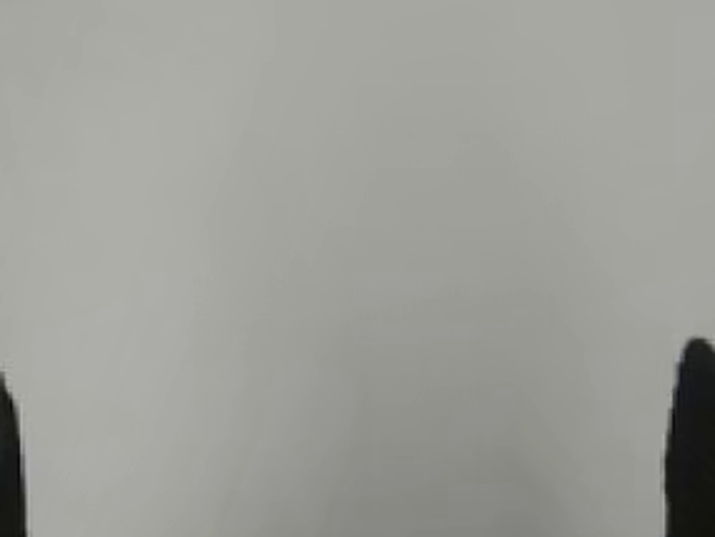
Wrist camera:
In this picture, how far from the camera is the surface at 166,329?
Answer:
14.4 inches
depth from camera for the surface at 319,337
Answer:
14.5 inches
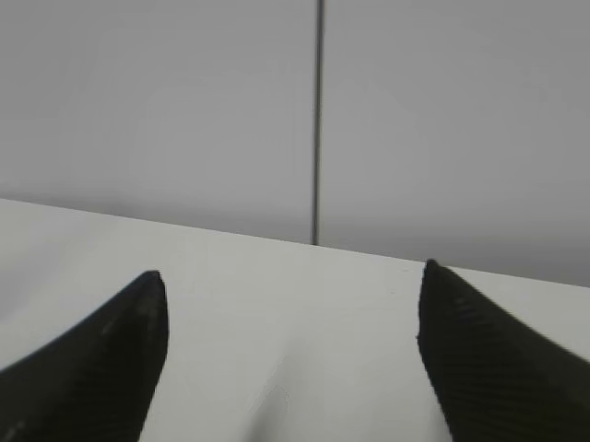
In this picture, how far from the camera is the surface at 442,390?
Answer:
4.2 inches
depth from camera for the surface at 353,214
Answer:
12.9 inches
